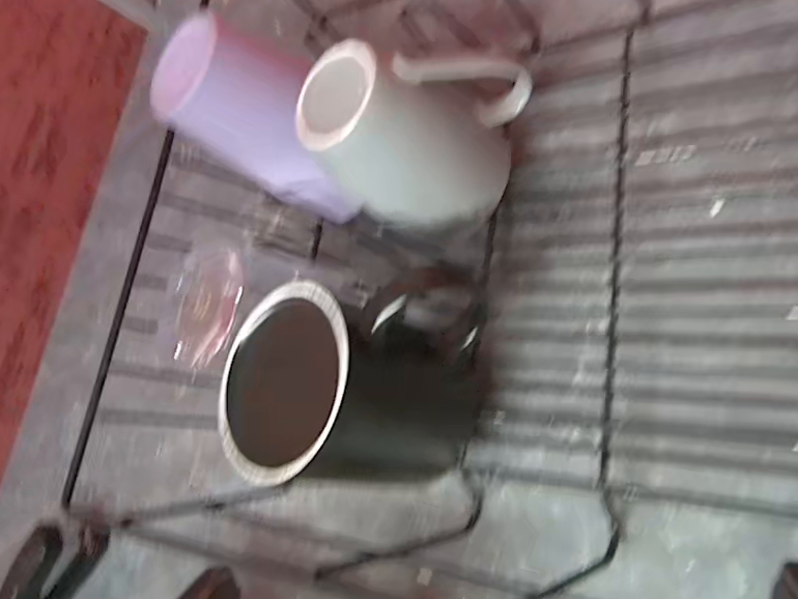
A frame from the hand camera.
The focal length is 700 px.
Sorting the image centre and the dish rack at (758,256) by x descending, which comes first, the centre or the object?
the object
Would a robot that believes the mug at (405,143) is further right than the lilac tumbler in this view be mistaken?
no
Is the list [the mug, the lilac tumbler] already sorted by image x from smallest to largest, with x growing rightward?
no
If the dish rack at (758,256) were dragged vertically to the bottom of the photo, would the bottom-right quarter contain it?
yes
